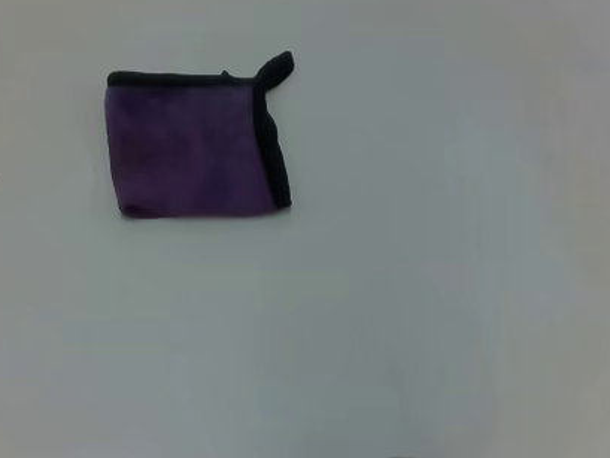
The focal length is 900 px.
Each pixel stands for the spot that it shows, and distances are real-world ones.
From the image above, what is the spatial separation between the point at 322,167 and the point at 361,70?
0.306ft

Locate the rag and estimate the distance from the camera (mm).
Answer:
(196, 149), 595 mm

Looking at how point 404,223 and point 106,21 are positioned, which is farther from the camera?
point 106,21

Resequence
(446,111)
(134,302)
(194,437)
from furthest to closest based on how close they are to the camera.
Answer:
(446,111) → (134,302) → (194,437)

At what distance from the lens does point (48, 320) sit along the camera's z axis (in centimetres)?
52.8

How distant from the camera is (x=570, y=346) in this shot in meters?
0.54

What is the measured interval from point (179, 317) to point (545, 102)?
0.993 ft

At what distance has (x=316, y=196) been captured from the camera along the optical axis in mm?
594

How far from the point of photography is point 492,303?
1.824 ft

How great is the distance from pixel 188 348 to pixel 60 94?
21.9 cm

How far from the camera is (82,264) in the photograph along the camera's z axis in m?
0.55

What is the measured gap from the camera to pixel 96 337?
1.717 ft

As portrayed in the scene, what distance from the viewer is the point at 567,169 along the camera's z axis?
0.62m

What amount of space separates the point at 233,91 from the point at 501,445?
0.29m

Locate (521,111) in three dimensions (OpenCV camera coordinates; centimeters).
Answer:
(14.9, -8.1, 64.7)

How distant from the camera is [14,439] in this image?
48.5 centimetres

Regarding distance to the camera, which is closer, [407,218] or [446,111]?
[407,218]

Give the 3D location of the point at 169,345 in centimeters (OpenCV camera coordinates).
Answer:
(-7.9, 6.8, 52.4)
